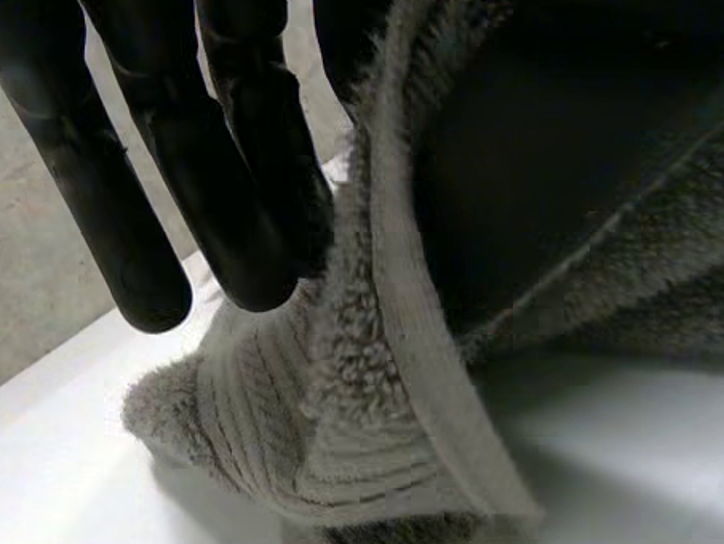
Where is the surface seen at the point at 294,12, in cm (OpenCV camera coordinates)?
(-6.8, -25.9, 64.2)

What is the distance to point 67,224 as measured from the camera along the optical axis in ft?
1.816

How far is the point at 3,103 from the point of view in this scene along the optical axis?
1.723ft

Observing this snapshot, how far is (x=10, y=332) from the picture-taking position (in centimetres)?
53.6

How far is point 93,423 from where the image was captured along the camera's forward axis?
0.359 metres

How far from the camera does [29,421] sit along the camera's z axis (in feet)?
1.366

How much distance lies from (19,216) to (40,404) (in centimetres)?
18.4

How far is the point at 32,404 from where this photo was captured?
1.469 ft

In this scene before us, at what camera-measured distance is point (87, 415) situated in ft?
1.236

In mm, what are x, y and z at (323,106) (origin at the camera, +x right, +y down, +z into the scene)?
(-41, -171, 665)

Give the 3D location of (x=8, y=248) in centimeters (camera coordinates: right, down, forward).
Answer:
(-30.7, -2.0, 53.2)

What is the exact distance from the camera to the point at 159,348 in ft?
1.410

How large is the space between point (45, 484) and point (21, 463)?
0.180ft

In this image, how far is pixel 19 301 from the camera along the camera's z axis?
1.767 ft
